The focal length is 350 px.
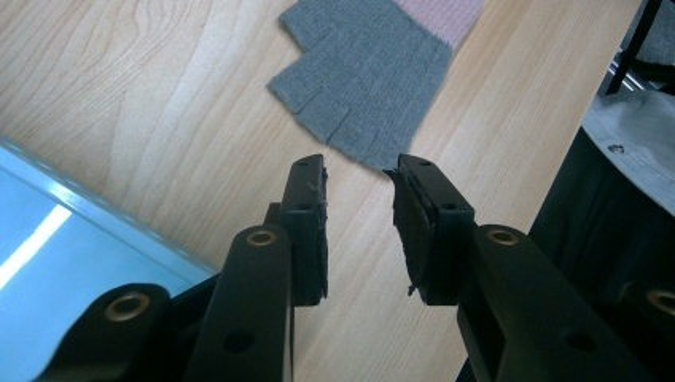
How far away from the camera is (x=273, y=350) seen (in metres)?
0.050

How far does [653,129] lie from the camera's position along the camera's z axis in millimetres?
269

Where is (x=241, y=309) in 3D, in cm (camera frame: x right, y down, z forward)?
(-1.6, 2.0, 5.7)

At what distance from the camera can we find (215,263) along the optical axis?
0.192 m

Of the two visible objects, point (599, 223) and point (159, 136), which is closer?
point (159, 136)

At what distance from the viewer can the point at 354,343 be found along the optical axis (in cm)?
20.5

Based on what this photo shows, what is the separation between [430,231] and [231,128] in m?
0.156

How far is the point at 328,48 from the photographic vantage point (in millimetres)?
217

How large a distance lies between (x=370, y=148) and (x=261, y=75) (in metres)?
0.080

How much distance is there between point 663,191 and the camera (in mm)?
250

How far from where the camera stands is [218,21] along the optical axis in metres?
0.209

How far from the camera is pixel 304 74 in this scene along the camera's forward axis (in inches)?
8.38

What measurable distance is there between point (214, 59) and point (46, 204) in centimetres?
11.8

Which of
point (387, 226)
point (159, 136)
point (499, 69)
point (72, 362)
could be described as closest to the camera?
point (72, 362)

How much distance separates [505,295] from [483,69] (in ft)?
0.747

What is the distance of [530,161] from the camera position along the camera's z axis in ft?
0.805

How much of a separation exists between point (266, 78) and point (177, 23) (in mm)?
61

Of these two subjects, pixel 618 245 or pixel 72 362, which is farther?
pixel 618 245

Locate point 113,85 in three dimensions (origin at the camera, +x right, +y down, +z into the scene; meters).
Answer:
(-0.125, -0.060, 0.192)

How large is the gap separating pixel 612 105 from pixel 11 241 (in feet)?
1.341

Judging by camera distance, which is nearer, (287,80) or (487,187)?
(287,80)

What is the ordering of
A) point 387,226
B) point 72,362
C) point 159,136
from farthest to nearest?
point 387,226
point 159,136
point 72,362

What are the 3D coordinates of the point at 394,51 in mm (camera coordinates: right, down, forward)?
(37, -93, 228)
